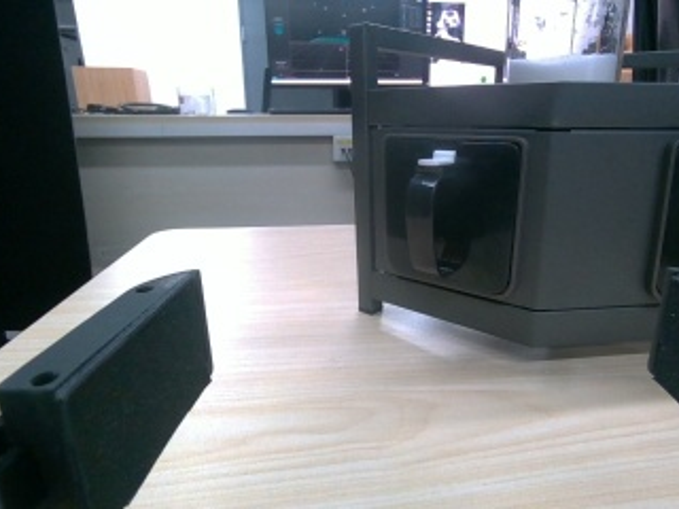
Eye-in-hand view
the depth at point (x=75, y=236)? Answer in a sentence.

The camera is separated from point (x=75, y=236) by 1.29 metres.

How far are point (x=366, y=268) and point (x=247, y=406) from each other? Answer in a sentence.

Between point (x=366, y=268) and point (x=247, y=406), the distance is 0.10 metres.

What distance is there between point (x=323, y=71) and point (x=49, y=34)? Answer in a sentence.

The 3D distance between point (x=323, y=71) and point (x=49, y=34) comes to 0.91 metres.

Depth of point (x=247, y=406) from the viewer? Answer in a sentence.

Relative to the camera, point (x=247, y=406) sits at a depth of 0.18 metres.

Tell which is farther away: point (x=211, y=151) or point (x=323, y=71). Answer in a sentence.

Looking at point (x=211, y=151) and point (x=323, y=71), the one further back is point (x=323, y=71).

